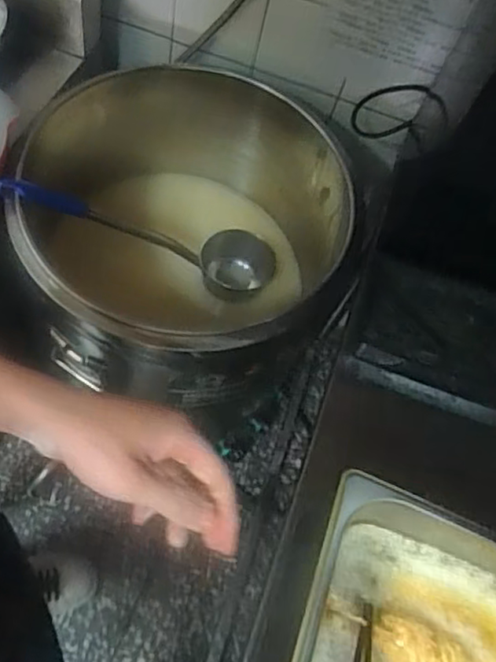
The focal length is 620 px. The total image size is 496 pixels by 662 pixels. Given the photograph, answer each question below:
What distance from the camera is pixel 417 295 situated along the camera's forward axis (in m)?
0.788

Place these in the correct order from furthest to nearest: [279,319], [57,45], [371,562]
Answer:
[57,45] > [279,319] > [371,562]

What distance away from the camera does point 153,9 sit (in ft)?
3.142

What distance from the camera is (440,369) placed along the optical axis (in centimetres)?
73.9

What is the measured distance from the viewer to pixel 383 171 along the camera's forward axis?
1.097 metres

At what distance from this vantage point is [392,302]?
30.87 inches

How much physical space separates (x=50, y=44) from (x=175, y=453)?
0.775 m

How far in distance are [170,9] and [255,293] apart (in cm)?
49.0

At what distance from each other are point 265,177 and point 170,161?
0.197 meters

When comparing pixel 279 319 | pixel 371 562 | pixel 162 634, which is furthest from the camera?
pixel 162 634

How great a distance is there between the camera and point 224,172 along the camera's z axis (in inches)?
44.05

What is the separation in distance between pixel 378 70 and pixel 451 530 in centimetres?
69.5

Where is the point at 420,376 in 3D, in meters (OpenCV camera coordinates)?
(0.190, 0.045, 0.761)

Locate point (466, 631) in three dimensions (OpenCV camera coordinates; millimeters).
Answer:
(166, 232, 562)

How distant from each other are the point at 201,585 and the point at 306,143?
90.2 cm

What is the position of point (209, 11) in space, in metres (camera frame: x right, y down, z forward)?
(-0.062, -0.518, 0.941)

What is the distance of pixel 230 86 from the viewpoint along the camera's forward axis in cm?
97.7

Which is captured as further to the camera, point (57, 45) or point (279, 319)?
point (57, 45)

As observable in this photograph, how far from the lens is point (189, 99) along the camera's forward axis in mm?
1033

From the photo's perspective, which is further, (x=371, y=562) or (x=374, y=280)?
(x=374, y=280)

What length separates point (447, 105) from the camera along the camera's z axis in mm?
953

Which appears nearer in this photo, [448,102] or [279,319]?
[279,319]

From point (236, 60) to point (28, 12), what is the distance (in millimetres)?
351
